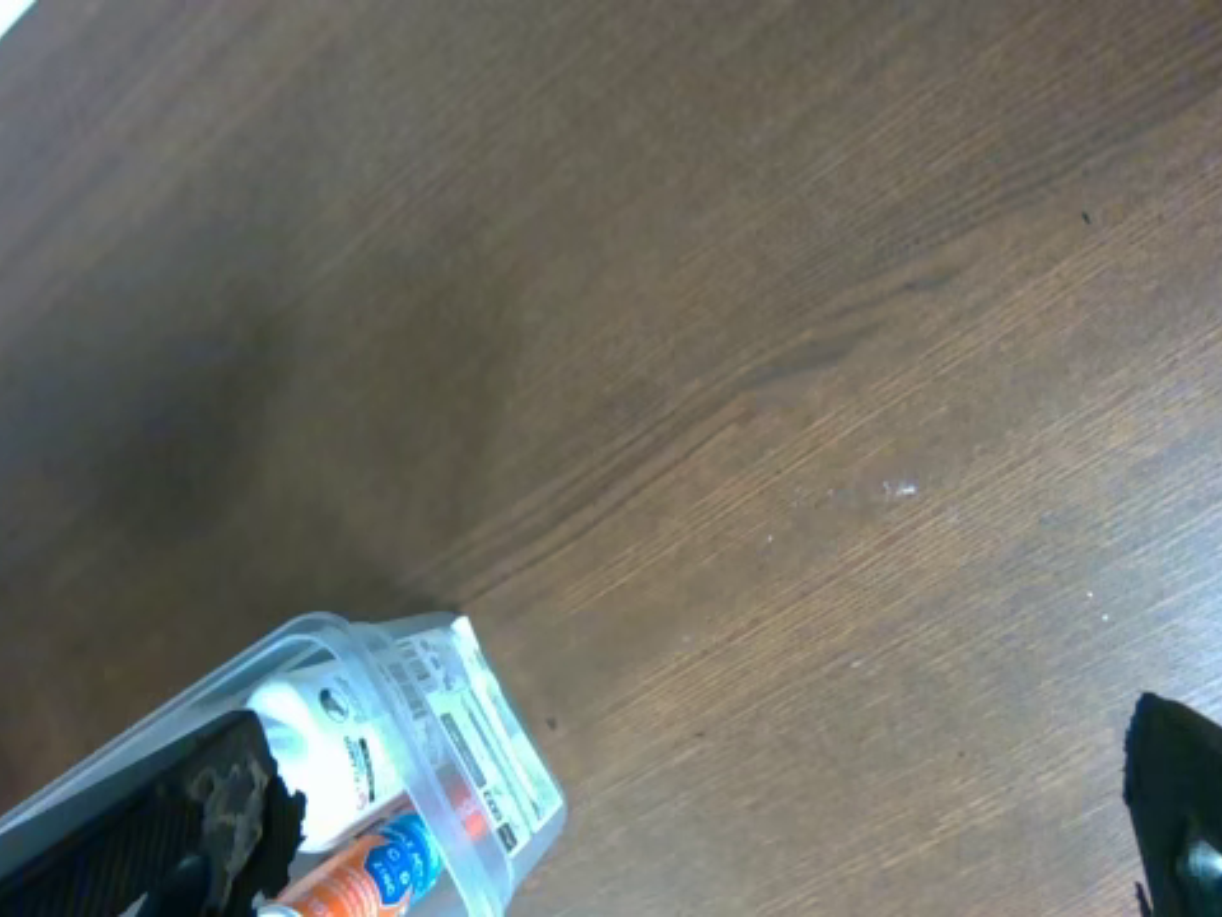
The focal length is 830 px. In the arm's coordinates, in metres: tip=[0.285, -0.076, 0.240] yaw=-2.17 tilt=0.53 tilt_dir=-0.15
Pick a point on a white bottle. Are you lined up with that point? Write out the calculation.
White bottle: pixel (337, 762)
Where the gripper would land: (825, 569)
Gap right in the image ≈ -0.162 m
Gap up in the image ≈ -0.064 m
Image right, in the arm's axes = (cos(yaw), sin(yaw)) = (cos(-2.17), sin(-2.17)) = (-0.564, -0.826)
Image up, in the arm's axes = (-sin(yaw), cos(yaw)) = (0.826, -0.564)
Move = gap right × image right + gap up × image up = -0.162 × (-0.564, -0.826) + (-0.064) × (0.826, -0.564) = (0.039, 0.170) m
Target = tip + move = (0.285, -0.076) + (0.039, 0.170) = (0.324, 0.094) m
Length of the move = √(0.039² + 0.170²) = 0.174 m
Lined up (within 0.02 m)? 0.174 ≥ 0.02, so no
